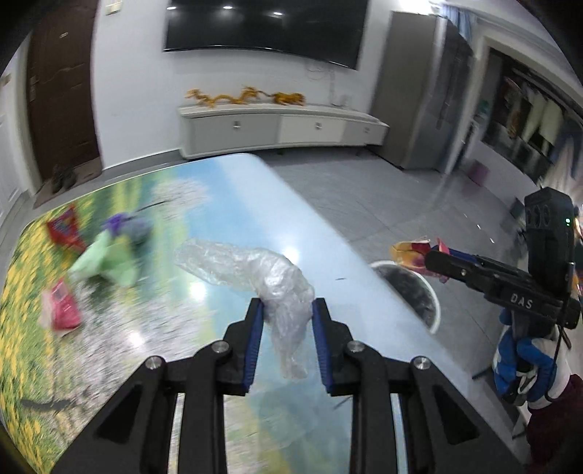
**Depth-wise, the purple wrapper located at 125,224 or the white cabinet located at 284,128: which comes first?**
The purple wrapper, by the look of it.

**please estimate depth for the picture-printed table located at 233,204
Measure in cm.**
Somewhere near 33.1 centimeters.

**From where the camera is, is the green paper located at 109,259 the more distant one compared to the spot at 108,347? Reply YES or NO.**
YES.

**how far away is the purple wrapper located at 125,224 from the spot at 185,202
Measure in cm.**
Best guess: 12.4 centimeters.

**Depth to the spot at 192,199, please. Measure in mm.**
Around 328 millimeters.

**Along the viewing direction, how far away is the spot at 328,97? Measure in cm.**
Estimated at 164.6 centimeters.

